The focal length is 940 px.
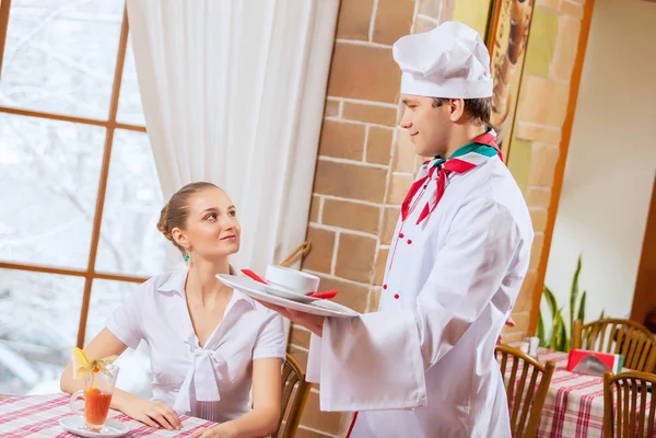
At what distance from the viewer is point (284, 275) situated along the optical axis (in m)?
1.72

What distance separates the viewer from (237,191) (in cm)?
311

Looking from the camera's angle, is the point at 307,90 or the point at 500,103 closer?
the point at 307,90

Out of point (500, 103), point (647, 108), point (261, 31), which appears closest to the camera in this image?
point (261, 31)

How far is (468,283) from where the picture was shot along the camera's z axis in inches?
69.1

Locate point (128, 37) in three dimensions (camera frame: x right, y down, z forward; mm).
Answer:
(-673, -610, 3176)

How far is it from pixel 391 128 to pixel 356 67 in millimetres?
238

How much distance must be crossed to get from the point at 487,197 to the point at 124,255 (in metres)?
1.74

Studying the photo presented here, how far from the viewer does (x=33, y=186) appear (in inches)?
125

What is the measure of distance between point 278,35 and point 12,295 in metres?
1.25

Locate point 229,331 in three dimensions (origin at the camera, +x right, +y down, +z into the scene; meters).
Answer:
(-0.25, 0.29, 2.41)

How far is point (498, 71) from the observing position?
12.8ft

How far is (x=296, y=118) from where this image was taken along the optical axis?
3139 mm

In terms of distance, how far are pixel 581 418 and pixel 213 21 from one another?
1.87m

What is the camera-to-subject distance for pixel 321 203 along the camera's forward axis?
3197mm

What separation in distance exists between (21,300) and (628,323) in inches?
110

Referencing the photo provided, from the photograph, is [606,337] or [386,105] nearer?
[386,105]

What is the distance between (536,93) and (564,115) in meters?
0.34

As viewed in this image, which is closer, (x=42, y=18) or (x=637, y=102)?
(x=42, y=18)

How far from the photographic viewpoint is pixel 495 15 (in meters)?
3.75

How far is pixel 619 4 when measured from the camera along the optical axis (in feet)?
17.0

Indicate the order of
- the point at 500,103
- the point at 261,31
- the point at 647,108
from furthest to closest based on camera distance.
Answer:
the point at 647,108 → the point at 500,103 → the point at 261,31

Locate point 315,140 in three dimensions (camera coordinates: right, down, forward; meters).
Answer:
(-0.04, -0.26, 3.17)
